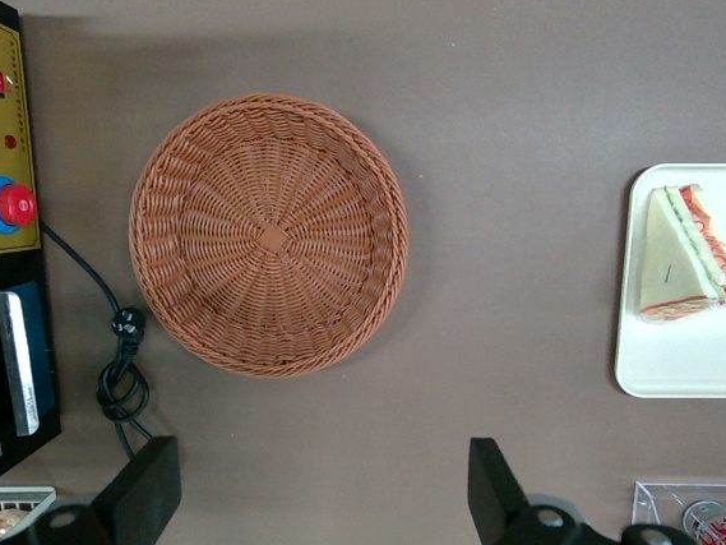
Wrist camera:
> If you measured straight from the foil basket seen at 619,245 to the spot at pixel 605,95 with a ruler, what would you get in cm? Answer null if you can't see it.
null
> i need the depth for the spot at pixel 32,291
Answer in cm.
53.8 cm
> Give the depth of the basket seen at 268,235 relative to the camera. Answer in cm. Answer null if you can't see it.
55.3 cm
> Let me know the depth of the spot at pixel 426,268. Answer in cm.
56.4 cm
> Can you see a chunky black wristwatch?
nope
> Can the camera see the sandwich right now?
yep
